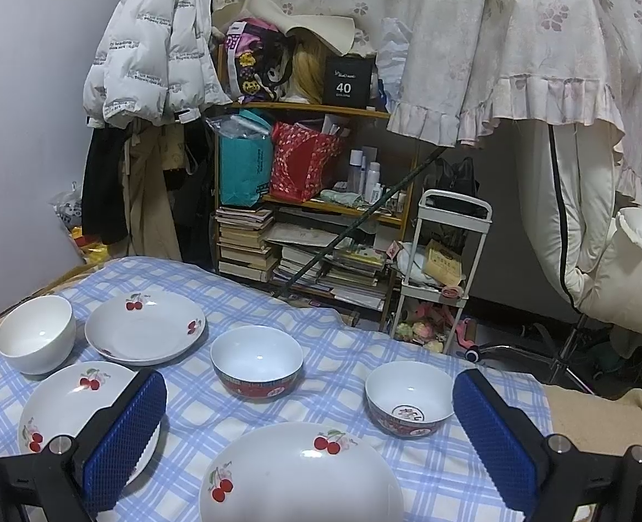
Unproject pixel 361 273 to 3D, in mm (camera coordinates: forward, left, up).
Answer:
(1184, -140, -42)

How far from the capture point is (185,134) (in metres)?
1.158

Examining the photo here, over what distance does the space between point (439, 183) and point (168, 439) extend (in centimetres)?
81.5

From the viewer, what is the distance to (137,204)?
1.140 meters

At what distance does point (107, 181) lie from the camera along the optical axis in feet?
3.337

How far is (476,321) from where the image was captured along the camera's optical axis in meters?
1.311

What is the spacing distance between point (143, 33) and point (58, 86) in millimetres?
535

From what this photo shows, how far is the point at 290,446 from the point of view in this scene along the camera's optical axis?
0.325 metres

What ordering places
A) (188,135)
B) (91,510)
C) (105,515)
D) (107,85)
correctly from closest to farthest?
(91,510) < (105,515) < (107,85) < (188,135)

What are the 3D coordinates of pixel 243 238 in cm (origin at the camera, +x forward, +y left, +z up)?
(121.1, 27.9, 8.3)

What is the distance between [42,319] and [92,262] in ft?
2.973

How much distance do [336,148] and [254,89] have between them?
34.6 cm

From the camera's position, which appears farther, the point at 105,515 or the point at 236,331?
the point at 236,331

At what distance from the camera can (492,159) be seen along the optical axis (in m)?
1.106

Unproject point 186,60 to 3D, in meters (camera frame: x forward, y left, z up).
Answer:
(0.879, 0.417, 0.639)

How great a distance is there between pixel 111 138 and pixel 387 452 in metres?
1.206

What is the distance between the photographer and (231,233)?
1.214 metres

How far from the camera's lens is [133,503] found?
228 millimetres

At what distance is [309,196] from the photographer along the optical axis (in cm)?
112.1

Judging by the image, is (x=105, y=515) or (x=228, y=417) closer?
(x=105, y=515)

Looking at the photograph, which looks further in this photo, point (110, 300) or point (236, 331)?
point (110, 300)

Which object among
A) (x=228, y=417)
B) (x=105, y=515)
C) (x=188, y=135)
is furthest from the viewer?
(x=188, y=135)

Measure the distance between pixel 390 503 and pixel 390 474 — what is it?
0.101 ft
